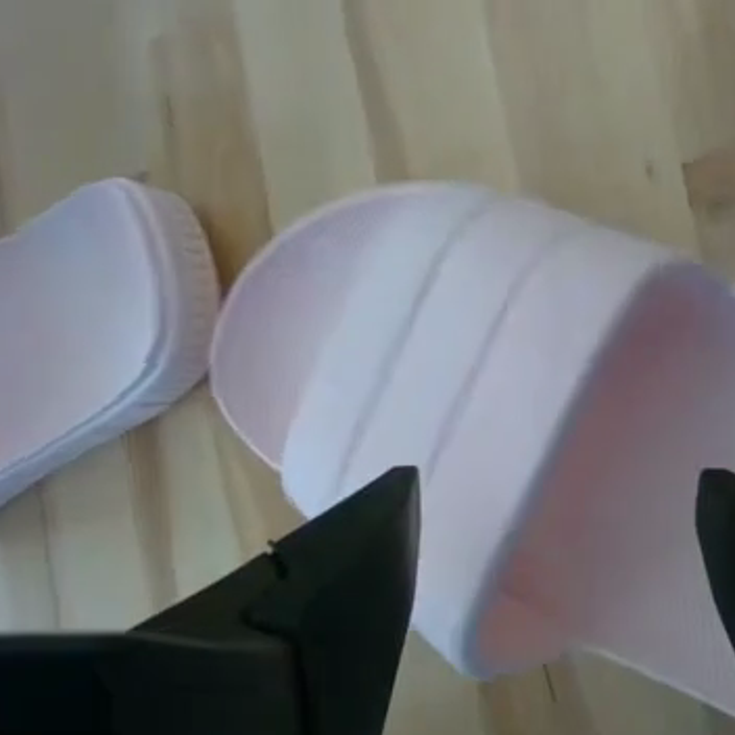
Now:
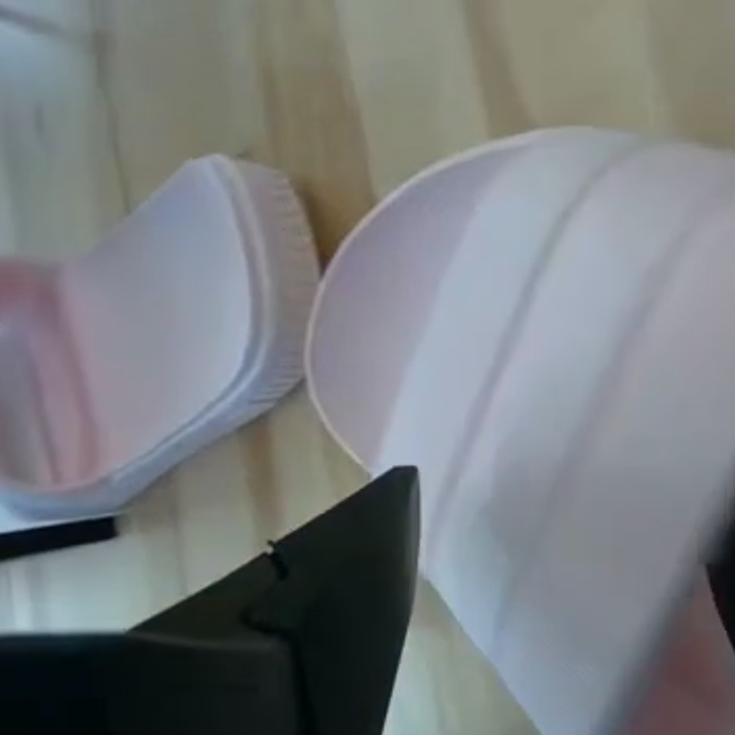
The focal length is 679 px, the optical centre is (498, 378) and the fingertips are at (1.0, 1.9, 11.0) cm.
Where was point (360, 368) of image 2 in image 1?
[263, 371]
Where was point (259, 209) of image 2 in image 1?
[166, 231]
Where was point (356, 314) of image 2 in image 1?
[260, 324]
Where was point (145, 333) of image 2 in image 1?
[27, 341]
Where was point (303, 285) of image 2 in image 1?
[203, 298]
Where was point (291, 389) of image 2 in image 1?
[184, 393]
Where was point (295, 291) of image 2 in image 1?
[196, 303]
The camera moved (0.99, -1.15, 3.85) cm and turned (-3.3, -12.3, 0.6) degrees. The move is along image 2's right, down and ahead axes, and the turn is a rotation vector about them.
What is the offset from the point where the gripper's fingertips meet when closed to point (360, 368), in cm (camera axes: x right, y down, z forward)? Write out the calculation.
Same point in image 1: (263, 371)
Lens distortion: small
Without the rotation = (263, 371) rotated by (3.3, 12.3, -0.6) degrees = (417, 335)
Parallax in x = 417 - 360 = 57 px
Pixels from centre = 417 - 498 = -81 px
Depth = (focal length · move right - pixels from centre · move ahead) / parallax = (679 · 0.99 - (-81) · 3.85) / 57 = (672.21 - (-311.85)) / 57 = 984.06 / 57 = 17.3 cm
Right of the camera = (x - centre x) · depth / focal length = (360 - 498) · 17.3 / 679 = -3.5 cm
Down from the camera = (y - centre y) · depth / focal length = (368 - 378) · 17.3 / 679 = -0.3 cm
From the fingertips = (right, down, depth) - fingertips = (-3.5, -0.3, 17.3) - (1.0, 1.9, 11.0) = (-4.5, -2.2, 6.3) cm
Would closing now pinch that exact spot? no
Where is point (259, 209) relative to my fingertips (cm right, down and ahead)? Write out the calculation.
Same point in image 1: (166, 231)
Lens distortion: small
Without the rotation = (166, 231) rotated by (3.3, 12.3, -0.6) degrees = (327, 205)
Parallax in x = 327 - 259 = 68 px
Pixels from centre = 327 - 498 = -171 px
Depth = (focal length · move right - pixels from centre · move ahead) / parallax = (679 · 0.99 - (-171) · 3.85) / 68 = (672.21 - (-658.35)) / 68 = 1330.56 / 68 = 19.6 cm
Right of the camera = (x - centre x) · depth / focal length = (259 - 498) · 19.6 / 679 = -6.9 cm
Down from the camera = (y - centre y) · depth / focal length = (209 - 378) · 19.6 / 679 = -4.9 cm
From the fingertips = (right, down, depth) - fingertips = (-6.9, -4.9, 19.6) - (1.0, 1.9, 11.0) = (-7.9, -6.8, 8.6) cm
Would closing now pinch that exact spot? no
